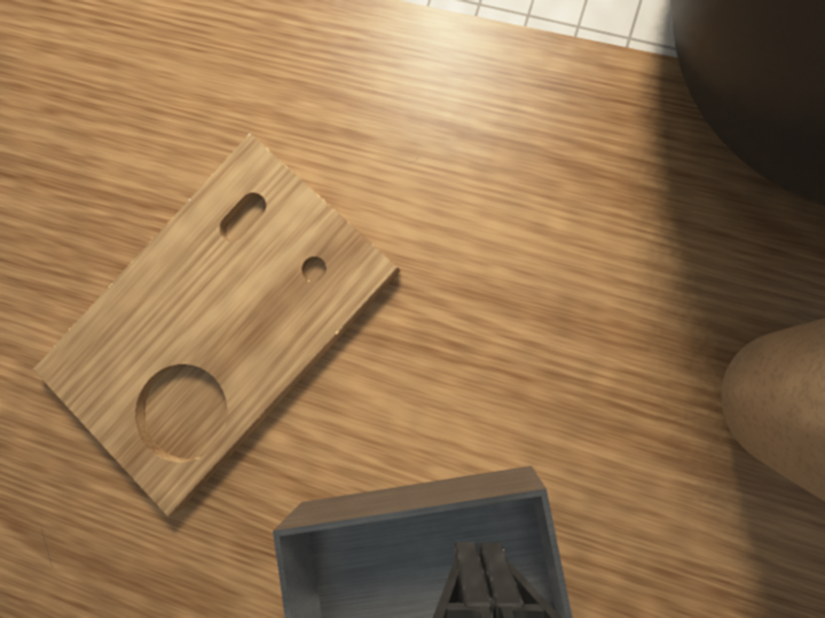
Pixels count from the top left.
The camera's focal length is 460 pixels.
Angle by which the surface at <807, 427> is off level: 84 degrees
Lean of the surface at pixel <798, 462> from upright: 7 degrees
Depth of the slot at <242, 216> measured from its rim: 0.006 meters
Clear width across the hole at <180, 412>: 0.040 meters
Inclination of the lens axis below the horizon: 83 degrees
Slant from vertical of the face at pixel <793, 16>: 7 degrees
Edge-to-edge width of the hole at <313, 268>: 0.010 meters
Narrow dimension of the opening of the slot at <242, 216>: 0.012 meters
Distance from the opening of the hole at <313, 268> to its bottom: 0.004 meters
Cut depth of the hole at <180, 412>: 0.006 meters
